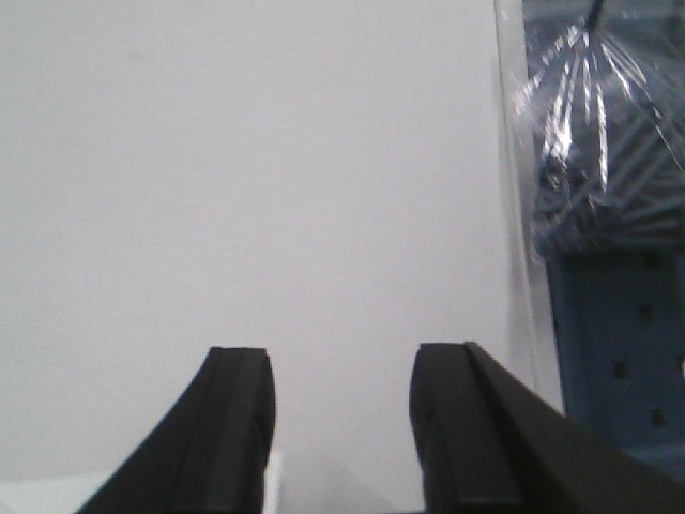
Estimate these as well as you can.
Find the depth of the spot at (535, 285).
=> about 0.601 meters
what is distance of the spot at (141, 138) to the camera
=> about 0.604 meters
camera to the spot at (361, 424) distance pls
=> about 0.619 meters
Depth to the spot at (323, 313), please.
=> about 0.614 meters
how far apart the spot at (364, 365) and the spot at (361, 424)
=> about 0.069 meters
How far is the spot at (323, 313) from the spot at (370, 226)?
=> about 0.115 meters
